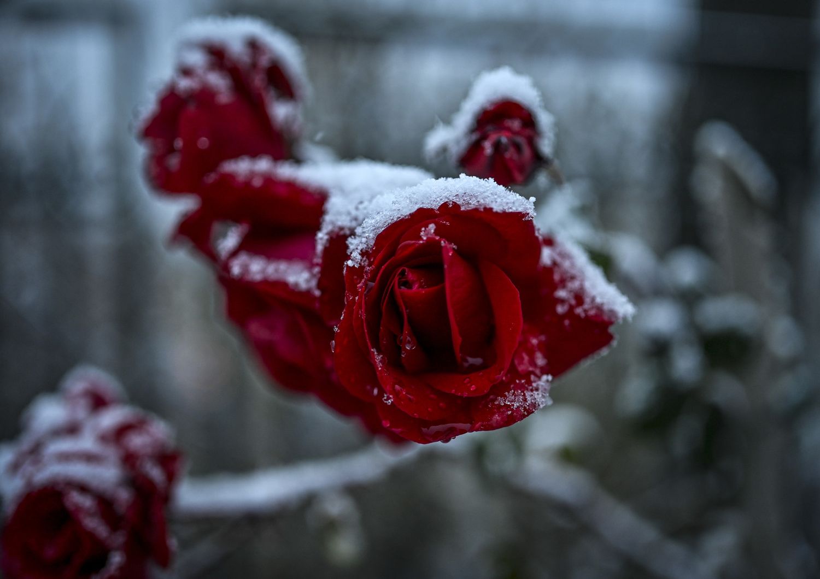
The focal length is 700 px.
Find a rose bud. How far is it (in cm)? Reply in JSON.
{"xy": [464, 308], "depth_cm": 18.3}
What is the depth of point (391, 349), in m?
0.185
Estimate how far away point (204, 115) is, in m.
0.266
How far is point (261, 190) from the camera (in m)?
0.230
